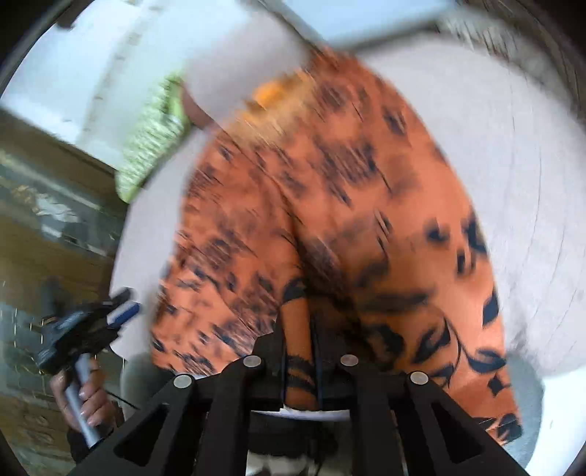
<question>How far away does the green patterned cloth at (154,136) sit from the point where this was shot, in cm? Return JSON.</question>
<answer>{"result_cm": 56.3}</answer>
<question>In the actual world, the green patterned cloth at (154,136) is how far from the surface at (288,210), in cm? Return JSON.</question>
<answer>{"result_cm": 66.5}</answer>
<question>Estimate depth: the surface at (163,130). [cm] Return JSON.</question>
<answer>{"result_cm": 55.3}</answer>
<question>dist the surface at (278,112) to the surface at (426,144), in cm? Return JSON.</question>
<answer>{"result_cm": 29.7}</answer>
<question>I want to know how far the surface at (288,210) is from the camera. [cm] Return JSON.</question>
<answer>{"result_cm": 24.2}</answer>
<question>Which is nearer to us in this shot, the surface at (233,234) or the surface at (426,144)? Return JSON.</question>
<answer>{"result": "surface at (426,144)"}</answer>
<question>distance camera the surface at (278,112)
[cm] Return JSON.</question>
<answer>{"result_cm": 34.9}</answer>
<question>Please tell me the depth of the surface at (158,186) as seen from the camera. [cm] Return JSON.</question>
<answer>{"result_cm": 64.6}</answer>
